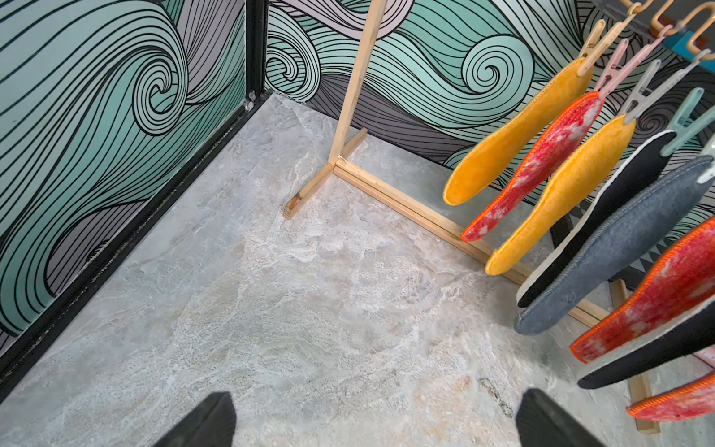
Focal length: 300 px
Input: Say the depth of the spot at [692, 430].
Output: approx. 43.3 centimetres
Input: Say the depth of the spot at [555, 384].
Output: approx. 41.5 centimetres
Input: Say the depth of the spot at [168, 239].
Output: approx. 38.3 centimetres
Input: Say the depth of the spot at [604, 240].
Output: approx. 30.1 centimetres
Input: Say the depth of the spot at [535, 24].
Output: approx. 50.6 centimetres
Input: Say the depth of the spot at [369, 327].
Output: approx. 38.9 centimetres
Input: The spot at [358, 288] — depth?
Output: approx. 41.8 centimetres
